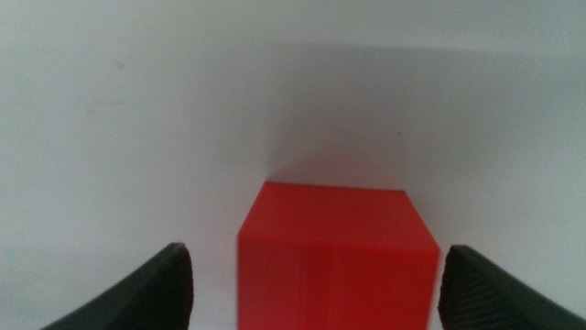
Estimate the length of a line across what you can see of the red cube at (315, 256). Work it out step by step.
True size ≈ 5.7 cm
Opposite edges: (237, 256), (439, 256)
Size in pixels = 439 - 237 = 202 px
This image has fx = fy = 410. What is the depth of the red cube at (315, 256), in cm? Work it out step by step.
Depth = focal length × true size / size in pixels = 410 × 5.7 / 202 = 11.6 cm
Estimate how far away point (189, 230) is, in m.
0.17
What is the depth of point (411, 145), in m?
0.15
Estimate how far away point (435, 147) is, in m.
0.15
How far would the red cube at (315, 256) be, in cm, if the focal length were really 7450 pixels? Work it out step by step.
Depth = focal length × true size / size in pixels = 7450 × 5.7 / 202 = 210.2 cm
